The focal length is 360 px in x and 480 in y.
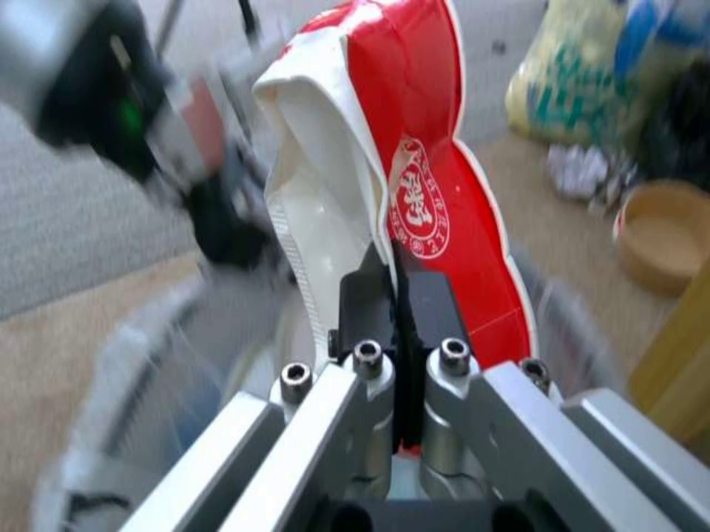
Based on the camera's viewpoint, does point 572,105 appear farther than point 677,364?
Yes

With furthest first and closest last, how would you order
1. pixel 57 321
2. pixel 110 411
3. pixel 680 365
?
pixel 57 321 → pixel 680 365 → pixel 110 411

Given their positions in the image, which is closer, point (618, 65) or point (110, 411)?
point (110, 411)

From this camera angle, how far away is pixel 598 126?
2.509 feet

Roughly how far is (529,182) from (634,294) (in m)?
0.27

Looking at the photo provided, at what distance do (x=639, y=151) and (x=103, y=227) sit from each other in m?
1.13

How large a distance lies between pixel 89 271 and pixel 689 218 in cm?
110.1

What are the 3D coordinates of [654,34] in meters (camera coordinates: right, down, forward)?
(0.527, -0.308, 0.627)

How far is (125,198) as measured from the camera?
816mm

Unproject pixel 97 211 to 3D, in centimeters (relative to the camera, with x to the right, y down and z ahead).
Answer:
(-58.2, -9.2, 79.4)

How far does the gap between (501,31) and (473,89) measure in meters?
0.38

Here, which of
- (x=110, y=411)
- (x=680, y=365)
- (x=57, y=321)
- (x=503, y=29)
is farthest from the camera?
(x=503, y=29)

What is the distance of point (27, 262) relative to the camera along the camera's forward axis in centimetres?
71.3

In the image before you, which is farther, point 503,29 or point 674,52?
point 503,29

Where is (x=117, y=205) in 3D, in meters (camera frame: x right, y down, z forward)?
(-0.543, -0.102, 0.800)

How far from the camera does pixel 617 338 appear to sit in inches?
21.88

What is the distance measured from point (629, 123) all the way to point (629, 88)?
0.06 m

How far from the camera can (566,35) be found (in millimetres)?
760

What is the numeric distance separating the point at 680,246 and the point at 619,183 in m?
0.15

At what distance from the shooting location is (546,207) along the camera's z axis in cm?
73.6

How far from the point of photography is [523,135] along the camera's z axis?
0.89 meters

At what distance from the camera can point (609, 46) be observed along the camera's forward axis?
0.70 m

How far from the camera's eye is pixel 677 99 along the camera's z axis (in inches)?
25.86
